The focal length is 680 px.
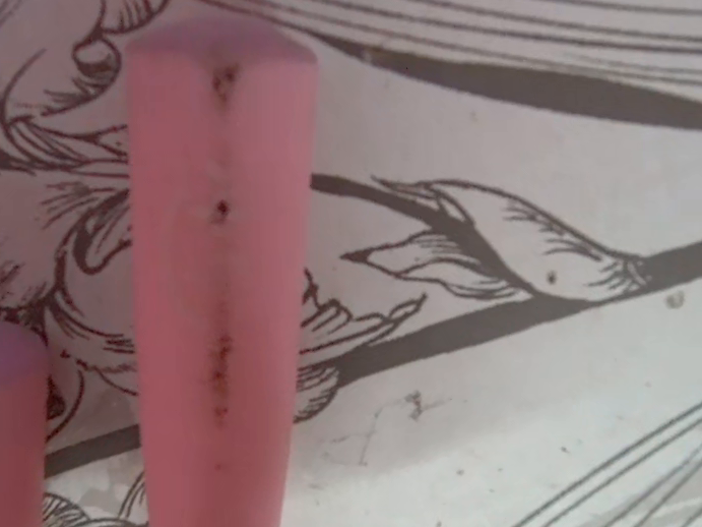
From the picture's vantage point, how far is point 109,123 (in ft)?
0.339

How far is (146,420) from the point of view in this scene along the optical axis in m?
0.098

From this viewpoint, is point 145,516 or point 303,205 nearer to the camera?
point 303,205

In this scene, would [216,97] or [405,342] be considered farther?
[405,342]

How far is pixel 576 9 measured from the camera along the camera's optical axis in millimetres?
101

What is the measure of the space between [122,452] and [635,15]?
0.339 ft

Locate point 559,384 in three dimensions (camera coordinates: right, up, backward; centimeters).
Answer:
(3.4, -1.9, -11.3)

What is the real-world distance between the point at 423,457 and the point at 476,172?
46 millimetres

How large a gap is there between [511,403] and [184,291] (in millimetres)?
58

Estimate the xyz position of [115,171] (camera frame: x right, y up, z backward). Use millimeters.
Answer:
(-37, 13, -105)

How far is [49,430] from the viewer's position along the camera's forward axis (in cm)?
11.5

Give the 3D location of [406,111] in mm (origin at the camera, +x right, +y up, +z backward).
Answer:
(8, 21, -103)

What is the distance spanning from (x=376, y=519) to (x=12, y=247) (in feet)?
0.244

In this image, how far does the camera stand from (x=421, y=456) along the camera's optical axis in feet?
0.381

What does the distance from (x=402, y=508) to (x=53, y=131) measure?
81mm

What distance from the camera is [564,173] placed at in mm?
106

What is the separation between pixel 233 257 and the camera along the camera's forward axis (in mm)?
88

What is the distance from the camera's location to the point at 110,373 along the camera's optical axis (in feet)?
0.369

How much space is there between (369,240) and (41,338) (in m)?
0.054

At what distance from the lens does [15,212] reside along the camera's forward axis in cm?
10.6
